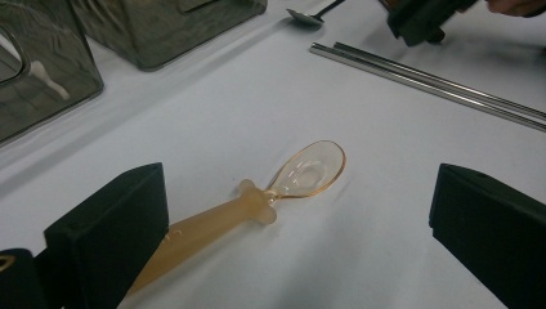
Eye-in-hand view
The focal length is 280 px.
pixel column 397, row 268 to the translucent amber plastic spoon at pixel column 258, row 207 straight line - 7.6 cm
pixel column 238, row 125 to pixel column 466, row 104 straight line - 19.2 cm
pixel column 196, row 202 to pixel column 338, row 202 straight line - 7.8 cm
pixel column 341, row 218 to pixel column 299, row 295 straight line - 4.7 cm
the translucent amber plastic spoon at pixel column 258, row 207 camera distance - 14.1 cm
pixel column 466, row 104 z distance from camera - 23.2 cm
